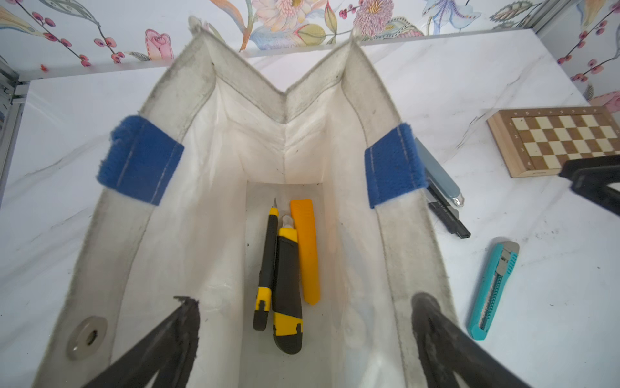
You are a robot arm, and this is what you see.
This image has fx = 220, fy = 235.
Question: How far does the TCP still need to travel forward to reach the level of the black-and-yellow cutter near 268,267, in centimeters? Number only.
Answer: 14.5

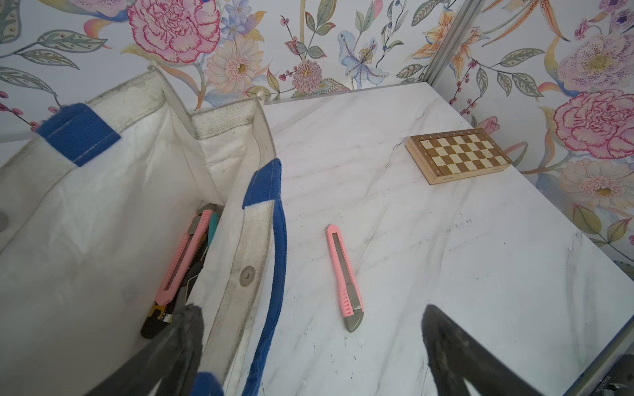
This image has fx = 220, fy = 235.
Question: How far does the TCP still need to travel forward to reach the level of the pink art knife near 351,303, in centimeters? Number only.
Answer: 16.8

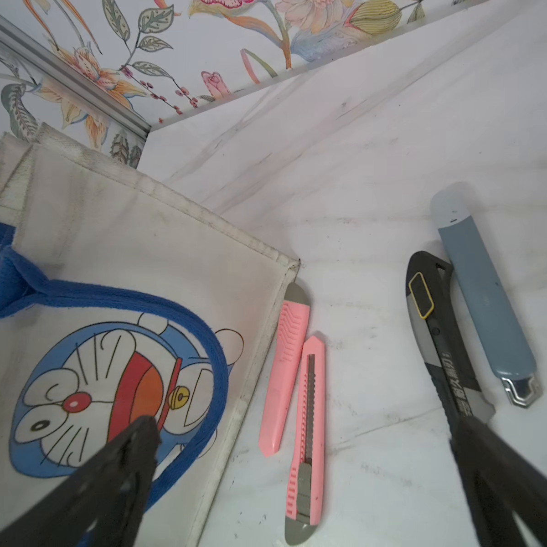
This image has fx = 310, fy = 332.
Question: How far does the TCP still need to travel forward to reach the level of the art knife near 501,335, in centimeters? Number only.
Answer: 11.5

